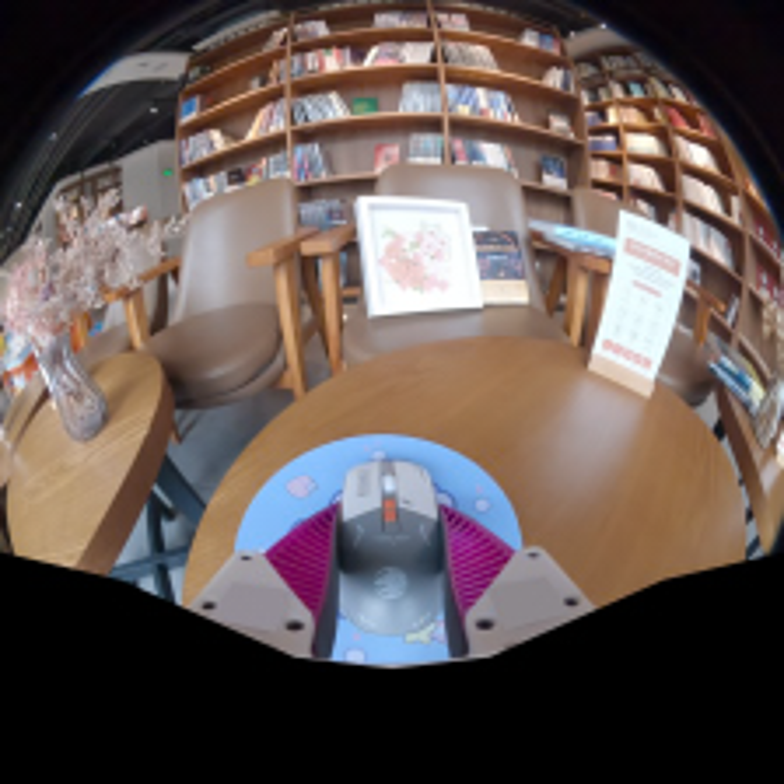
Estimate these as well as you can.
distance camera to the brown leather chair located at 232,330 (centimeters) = 71.3
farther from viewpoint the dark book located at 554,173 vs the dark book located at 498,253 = dark book located at 554,173
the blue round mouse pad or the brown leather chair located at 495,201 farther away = brown leather chair
